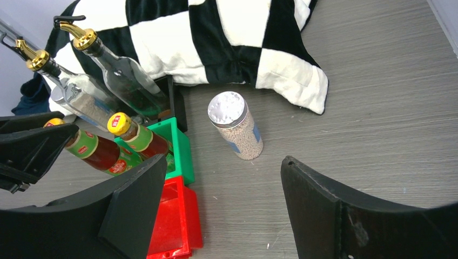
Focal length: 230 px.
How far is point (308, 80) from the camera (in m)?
0.416
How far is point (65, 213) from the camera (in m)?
0.058
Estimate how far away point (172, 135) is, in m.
0.430
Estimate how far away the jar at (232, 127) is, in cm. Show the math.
Real span: about 5.4 cm
Edge pixels: (220, 133), (253, 118)
Span in the image = sqrt((253 - 220)^2 + (133 - 118)^2) = 36 px
Distance from the camera = focal length * real span / span in the image = 230 * 5.4 / 36 = 34.5 cm
